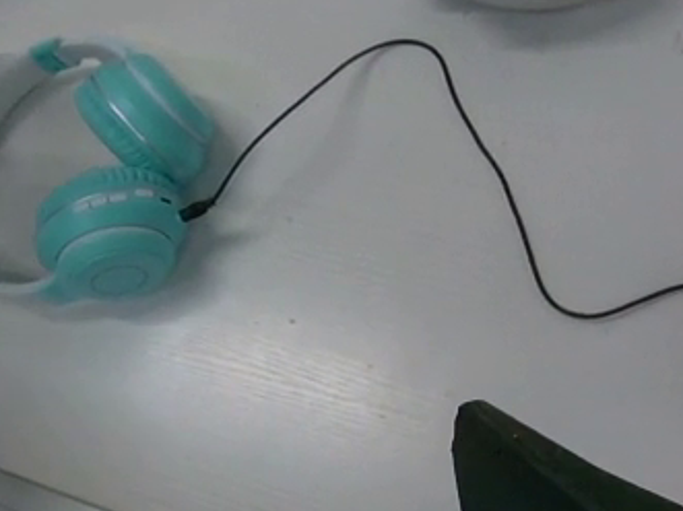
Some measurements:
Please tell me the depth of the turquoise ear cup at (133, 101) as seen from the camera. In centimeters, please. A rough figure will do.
~45 centimeters.
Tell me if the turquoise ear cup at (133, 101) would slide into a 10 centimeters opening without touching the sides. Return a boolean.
True
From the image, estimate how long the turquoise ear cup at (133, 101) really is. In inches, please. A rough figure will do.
~3 inches.
